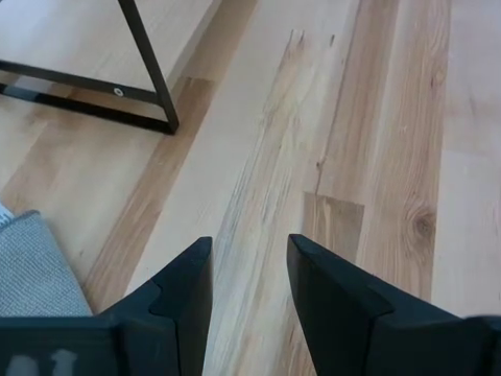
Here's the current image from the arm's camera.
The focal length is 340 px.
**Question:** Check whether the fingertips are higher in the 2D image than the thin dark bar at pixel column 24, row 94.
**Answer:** No.

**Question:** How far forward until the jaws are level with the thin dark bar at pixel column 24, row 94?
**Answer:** 8.8 inches or so.

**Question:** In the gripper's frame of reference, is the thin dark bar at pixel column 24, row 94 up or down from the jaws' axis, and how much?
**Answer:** Go 1.3 inches up.

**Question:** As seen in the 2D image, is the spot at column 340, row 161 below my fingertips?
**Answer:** No.

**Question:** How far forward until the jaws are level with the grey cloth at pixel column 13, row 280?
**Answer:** 2.7 inches or so.

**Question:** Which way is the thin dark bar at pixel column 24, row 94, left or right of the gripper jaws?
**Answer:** Left.

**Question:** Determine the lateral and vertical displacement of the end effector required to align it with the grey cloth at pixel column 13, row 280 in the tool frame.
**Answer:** Move the gripper 5.1 inches left and 2.3 inches down.

